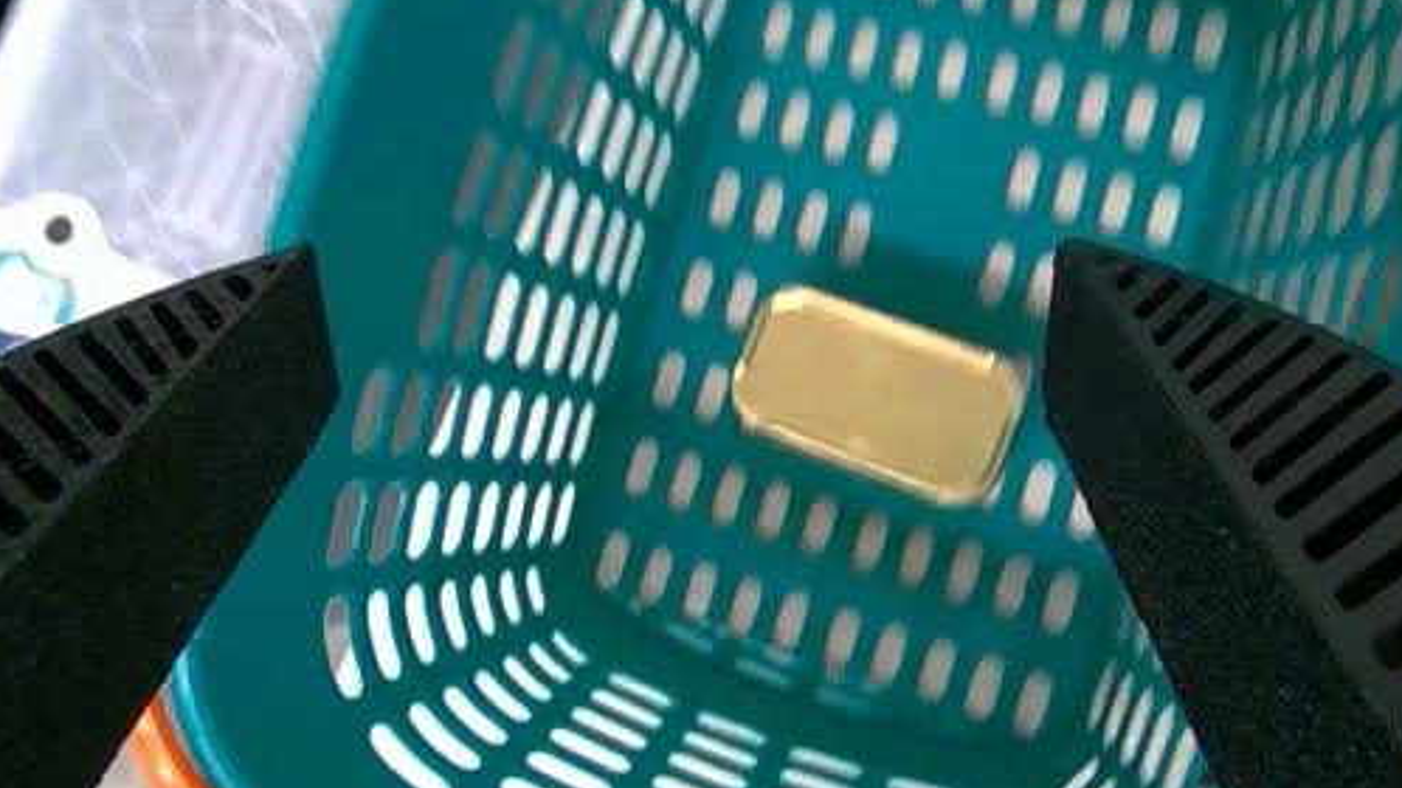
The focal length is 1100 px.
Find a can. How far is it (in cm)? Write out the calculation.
Pixel: (876, 401)
Edges: (745, 350), (1008, 441)
Apparent span = sqrt((1008 - 745)^2 + (441 - 350)^2) = 278 px
Real span: about 9.1 cm
Distance from the camera = focal length * real span / apparent span = 1100 * 9.1 / 278 = 36.0 cm
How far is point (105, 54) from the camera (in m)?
0.55
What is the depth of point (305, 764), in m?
0.25
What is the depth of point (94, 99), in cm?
54.8
